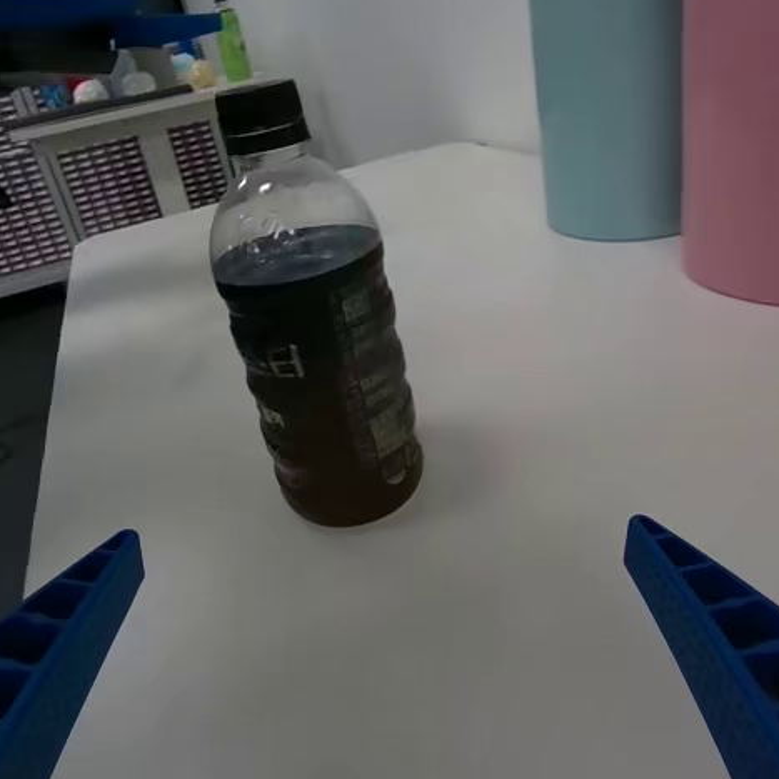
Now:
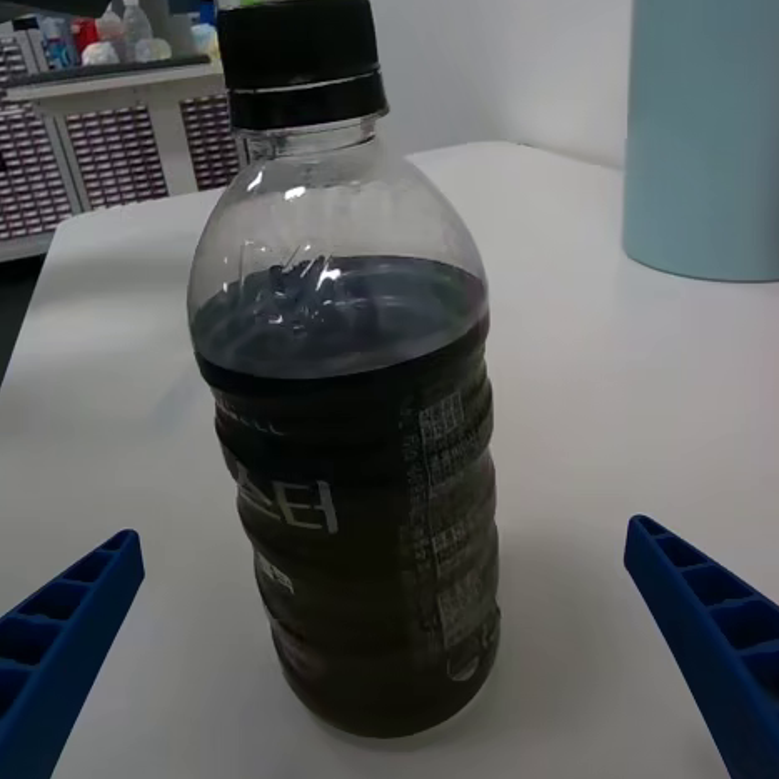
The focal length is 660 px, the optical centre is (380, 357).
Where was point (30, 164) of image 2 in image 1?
[26, 199]
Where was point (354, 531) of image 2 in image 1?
[313, 375]
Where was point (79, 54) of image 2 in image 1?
[70, 93]
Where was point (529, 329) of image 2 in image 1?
[466, 289]
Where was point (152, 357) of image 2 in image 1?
[172, 337]
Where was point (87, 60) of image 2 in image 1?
[79, 98]
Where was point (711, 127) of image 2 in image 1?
[594, 120]
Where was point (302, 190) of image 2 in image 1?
[268, 186]
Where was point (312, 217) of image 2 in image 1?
[274, 199]
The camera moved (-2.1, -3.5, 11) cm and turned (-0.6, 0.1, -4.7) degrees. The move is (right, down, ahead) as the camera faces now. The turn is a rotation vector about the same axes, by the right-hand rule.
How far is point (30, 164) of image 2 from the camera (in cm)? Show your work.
In image 1: (26, 199)
Lens distortion: small
Corrected for the turn = (26, 199) rotated by (0.6, -0.1, 4.7) degrees = (38, 163)
Shift in x = 38 - 30 = 8 px, too small to triangulate
Depth by eye ≈ 293.7 cm
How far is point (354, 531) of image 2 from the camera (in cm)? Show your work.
In image 1: (313, 375)
Lens distortion: small
Corrected for the turn = (313, 375) rotated by (0.6, -0.1, 4.7) degrees = (311, 362)
Shift in y = 362 - 531 = -169 px
Pixels from centre = 362 - 357 = 5 px
Depth = (focal length · move down - pixels from centre · move ahead) / shift = (660 · (-3.5) - 5 · 11) / (-169) = (-2310 - 55) / (-169) = -2365 / (-169) = 14.0 cm
